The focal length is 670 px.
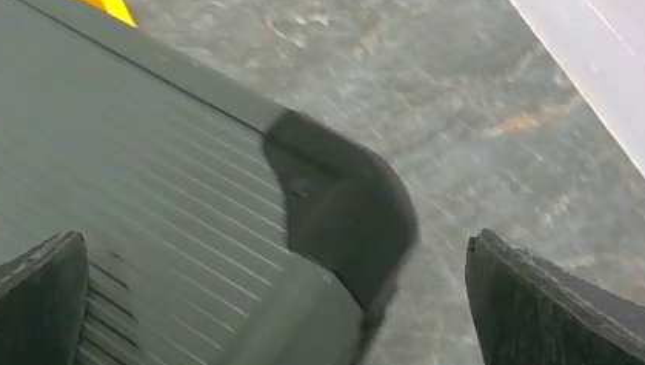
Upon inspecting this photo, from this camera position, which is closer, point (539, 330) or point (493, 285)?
point (539, 330)

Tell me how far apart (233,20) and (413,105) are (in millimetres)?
111

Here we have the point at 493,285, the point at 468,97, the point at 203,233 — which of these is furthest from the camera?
the point at 468,97

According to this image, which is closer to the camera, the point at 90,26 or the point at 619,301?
the point at 619,301

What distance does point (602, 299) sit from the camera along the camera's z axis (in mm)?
105

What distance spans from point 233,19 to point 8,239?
242 millimetres

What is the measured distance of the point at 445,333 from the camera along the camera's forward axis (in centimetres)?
26.8

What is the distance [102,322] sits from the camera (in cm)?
14.5

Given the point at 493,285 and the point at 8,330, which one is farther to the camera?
the point at 493,285

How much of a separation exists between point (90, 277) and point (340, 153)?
74 millimetres

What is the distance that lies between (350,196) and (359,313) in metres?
0.031

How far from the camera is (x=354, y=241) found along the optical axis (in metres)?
0.169

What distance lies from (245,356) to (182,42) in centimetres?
24.3

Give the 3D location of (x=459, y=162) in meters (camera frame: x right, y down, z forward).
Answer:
(0.066, -0.010, 0.328)

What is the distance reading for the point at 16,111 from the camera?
0.180 m

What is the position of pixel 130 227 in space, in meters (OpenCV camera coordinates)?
(-0.048, 0.011, 0.162)

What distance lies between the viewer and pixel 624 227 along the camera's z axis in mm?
318

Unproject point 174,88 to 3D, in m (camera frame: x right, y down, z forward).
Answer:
(-0.044, -0.028, 0.194)

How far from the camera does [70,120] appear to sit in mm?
181

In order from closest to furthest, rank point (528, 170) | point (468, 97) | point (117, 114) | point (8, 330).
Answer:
point (8, 330)
point (117, 114)
point (528, 170)
point (468, 97)

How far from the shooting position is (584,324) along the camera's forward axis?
95 mm

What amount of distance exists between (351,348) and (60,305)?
0.077m

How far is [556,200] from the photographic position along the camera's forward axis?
32.2cm
